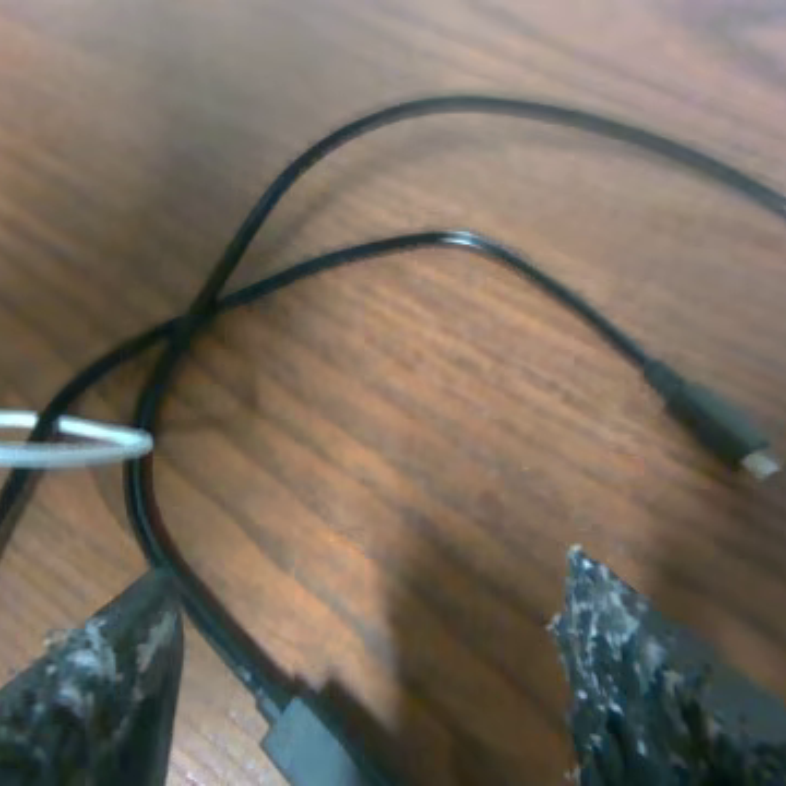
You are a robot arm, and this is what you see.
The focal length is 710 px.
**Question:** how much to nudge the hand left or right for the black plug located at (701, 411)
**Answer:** 7.9 centimeters to the right, roughly.

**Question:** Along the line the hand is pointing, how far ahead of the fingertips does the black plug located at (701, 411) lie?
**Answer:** 7.5 centimeters in the pointing direction.

